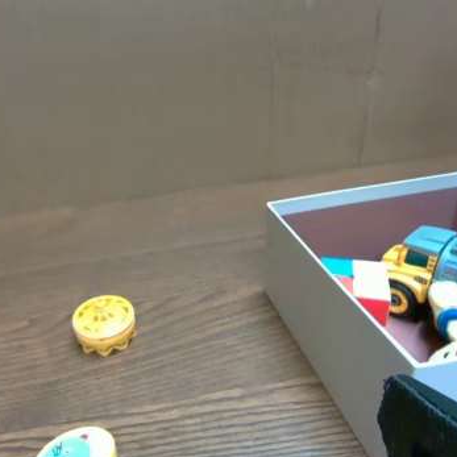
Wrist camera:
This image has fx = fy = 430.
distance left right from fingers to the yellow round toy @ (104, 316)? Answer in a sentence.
The side-to-side move that centers the gripper on the yellow round toy @ (104, 316) is 2.2 inches left.

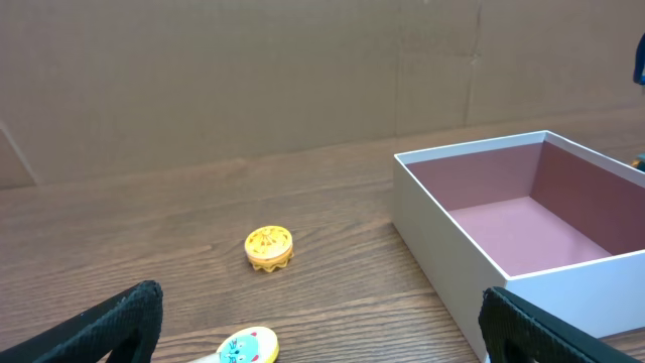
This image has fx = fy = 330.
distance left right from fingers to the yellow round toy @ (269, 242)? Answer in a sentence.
The side-to-side move that centers the gripper on the yellow round toy @ (269, 242) is 2.2 inches left.

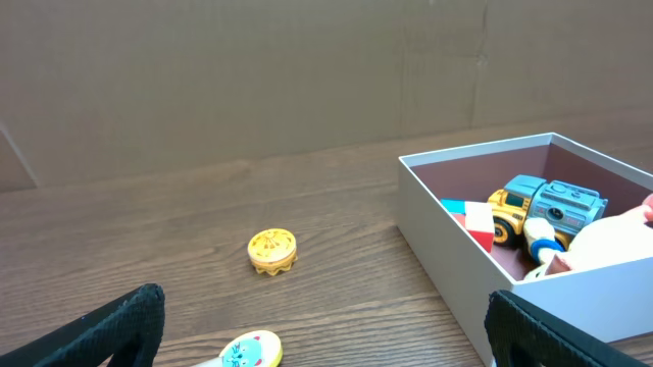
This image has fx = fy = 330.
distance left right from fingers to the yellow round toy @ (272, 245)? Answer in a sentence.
The side-to-side move that centers the gripper on the yellow round toy @ (272, 245) is 2.3 inches left.

